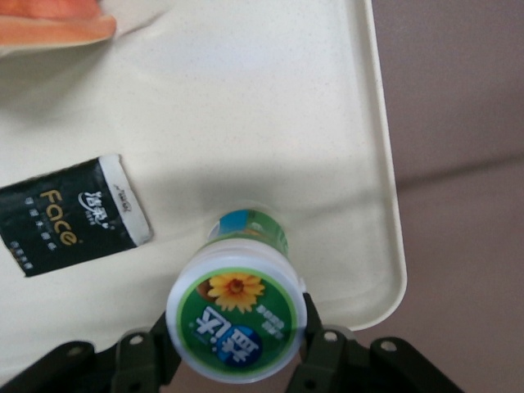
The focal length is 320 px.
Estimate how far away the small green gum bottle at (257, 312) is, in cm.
12.3
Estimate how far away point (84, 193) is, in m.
0.166
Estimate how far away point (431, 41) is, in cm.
16.9
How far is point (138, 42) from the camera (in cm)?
17.2
